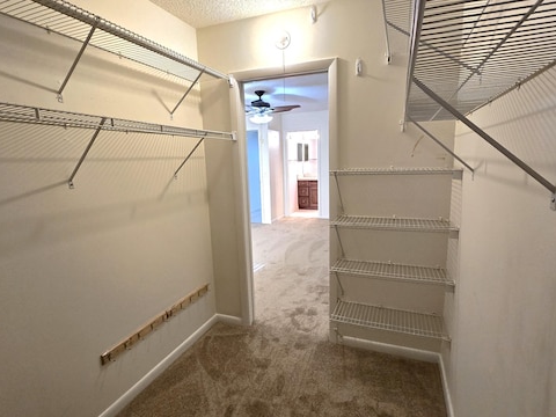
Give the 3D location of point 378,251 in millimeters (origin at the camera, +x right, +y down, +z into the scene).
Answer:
(702, 304, 2097)

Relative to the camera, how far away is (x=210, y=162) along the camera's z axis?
2.40 m

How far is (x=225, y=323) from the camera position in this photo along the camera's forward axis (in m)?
2.64

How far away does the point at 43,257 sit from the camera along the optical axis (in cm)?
136

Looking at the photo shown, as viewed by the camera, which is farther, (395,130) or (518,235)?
(395,130)

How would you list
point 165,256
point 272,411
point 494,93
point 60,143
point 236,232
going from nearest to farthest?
point 494,93 → point 60,143 → point 272,411 → point 165,256 → point 236,232

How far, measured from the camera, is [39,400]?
1374 millimetres

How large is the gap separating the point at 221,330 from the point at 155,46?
6.90 ft

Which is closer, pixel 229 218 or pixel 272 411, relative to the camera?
pixel 272 411

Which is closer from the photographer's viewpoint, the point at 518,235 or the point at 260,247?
the point at 518,235

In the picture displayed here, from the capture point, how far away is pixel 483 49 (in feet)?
2.14

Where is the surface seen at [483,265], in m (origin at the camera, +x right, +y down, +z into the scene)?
(0.80, 0.22, 1.16)

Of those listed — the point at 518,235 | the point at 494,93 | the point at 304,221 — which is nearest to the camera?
the point at 518,235

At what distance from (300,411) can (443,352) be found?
1.01 m

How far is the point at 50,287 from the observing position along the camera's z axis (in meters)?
1.39

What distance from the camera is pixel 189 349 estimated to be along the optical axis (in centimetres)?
232

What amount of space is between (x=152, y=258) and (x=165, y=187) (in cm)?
47

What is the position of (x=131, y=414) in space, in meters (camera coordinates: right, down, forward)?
(-0.84, 1.18, 1.75)

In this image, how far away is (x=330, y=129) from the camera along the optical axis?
2055 millimetres

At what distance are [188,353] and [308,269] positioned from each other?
1.95m

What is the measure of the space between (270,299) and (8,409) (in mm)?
2102

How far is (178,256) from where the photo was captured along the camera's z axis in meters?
2.20

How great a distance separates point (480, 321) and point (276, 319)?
1.83 metres
